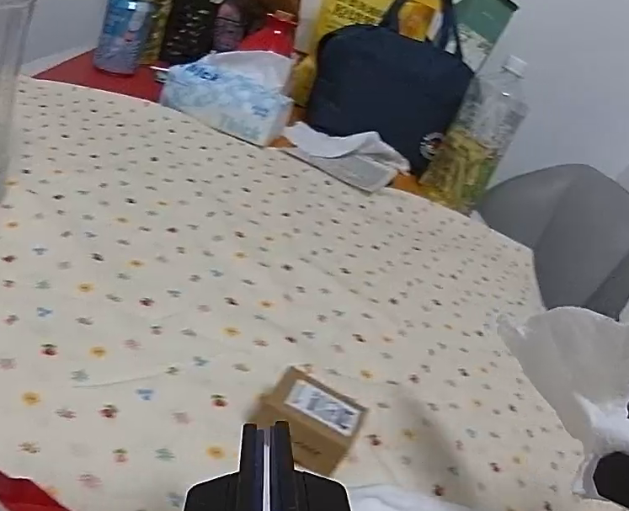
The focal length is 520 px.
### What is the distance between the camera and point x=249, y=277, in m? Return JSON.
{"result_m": 0.355}

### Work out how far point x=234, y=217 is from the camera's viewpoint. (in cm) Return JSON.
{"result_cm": 41.8}

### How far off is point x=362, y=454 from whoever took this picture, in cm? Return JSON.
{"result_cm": 25.8}

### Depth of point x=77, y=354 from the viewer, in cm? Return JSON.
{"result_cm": 23.4}

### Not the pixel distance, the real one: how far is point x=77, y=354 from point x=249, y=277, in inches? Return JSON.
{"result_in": 5.7}

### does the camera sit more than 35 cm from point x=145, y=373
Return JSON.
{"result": false}

